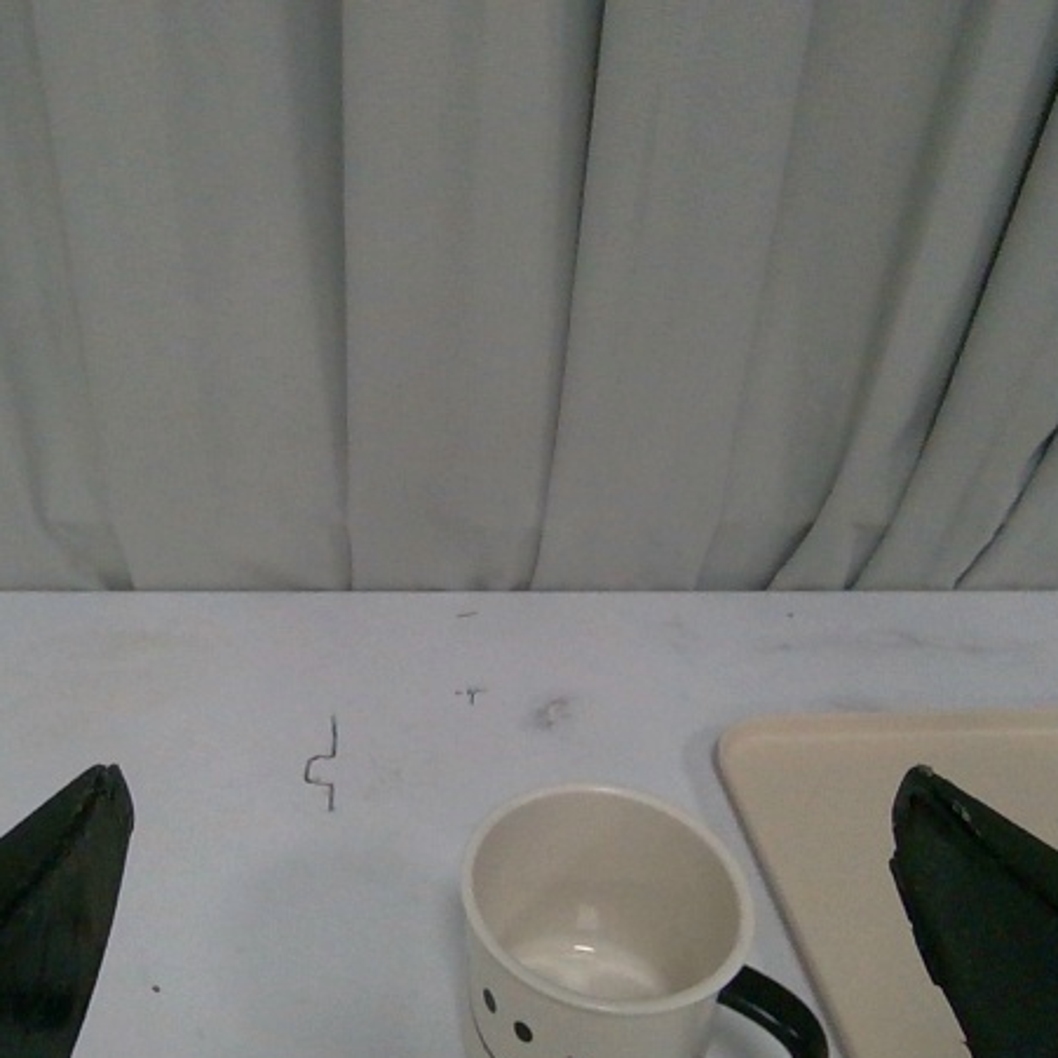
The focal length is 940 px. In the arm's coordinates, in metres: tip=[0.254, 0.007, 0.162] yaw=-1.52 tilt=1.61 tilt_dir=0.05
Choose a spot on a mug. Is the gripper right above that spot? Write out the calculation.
Mug: at (608, 909)
Where the gripper would land: below the image
Error right in the image ~ 0.079 m
Error up in the image ~ 0.194 m
Image right, in the arm's axes = (cos(yaw), sin(yaw)) = (cos(-1.52), sin(-1.52)) = (0.051, -0.999)
Image up, in the arm's axes = (-sin(yaw), cos(yaw)) = (0.999, 0.051)
Move = error right * image right + error up * image up = 0.079 * (0.051, -0.999) + 0.194 * (0.999, 0.051) = (0.198, -0.069) m
Target = tip + move = (0.254, 0.007) + (0.198, -0.069) = (0.452, -0.062) m
Distance to move = sqrt(0.198**2 + (-0.069)**2) = 0.210 m
Lined up (within 0.02 m)? 0.210 >= 0.02, so no
